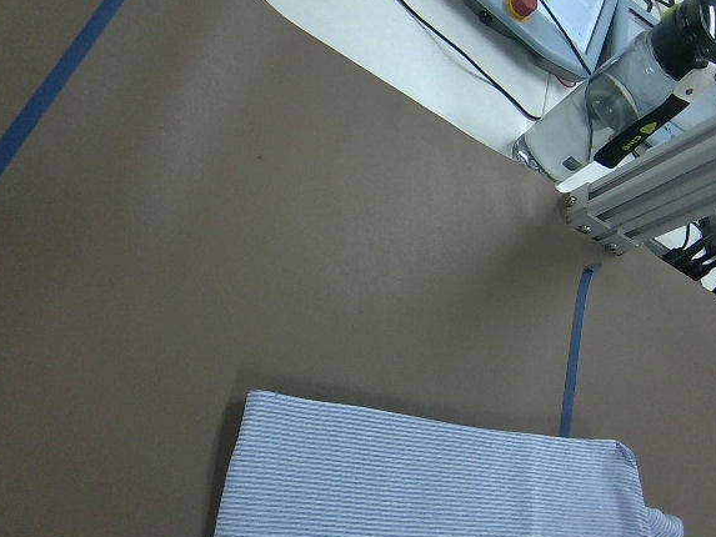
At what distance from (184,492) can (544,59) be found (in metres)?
0.63

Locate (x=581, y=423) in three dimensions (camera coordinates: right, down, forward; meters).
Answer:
(0.166, 0.116, 0.428)

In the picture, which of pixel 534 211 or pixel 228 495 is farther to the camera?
pixel 534 211

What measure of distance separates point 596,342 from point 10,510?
405 millimetres

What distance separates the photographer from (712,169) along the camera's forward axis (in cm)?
39.2

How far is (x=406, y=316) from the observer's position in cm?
38.8

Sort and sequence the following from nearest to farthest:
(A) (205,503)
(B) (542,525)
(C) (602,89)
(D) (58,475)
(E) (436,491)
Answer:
(D) (58,475), (A) (205,503), (E) (436,491), (B) (542,525), (C) (602,89)

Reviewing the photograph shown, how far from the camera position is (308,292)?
360mm

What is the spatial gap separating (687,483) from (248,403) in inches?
14.51

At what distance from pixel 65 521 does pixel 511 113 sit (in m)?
0.59

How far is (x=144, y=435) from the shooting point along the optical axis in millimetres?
293

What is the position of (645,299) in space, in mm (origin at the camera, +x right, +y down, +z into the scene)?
(253, 27, 508)

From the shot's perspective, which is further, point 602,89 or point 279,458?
point 602,89

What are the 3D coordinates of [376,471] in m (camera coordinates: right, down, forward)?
(0.011, 0.120, 0.342)

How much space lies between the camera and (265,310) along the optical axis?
34.4cm

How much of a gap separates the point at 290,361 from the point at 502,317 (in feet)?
0.56

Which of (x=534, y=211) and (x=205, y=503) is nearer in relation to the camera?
(x=205, y=503)

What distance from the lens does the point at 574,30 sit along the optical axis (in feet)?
2.37

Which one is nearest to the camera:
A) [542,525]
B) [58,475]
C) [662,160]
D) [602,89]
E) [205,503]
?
[58,475]

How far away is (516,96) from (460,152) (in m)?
0.27

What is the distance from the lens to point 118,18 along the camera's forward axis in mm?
360

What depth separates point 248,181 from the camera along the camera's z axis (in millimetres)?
366

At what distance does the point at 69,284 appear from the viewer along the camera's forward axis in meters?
0.30
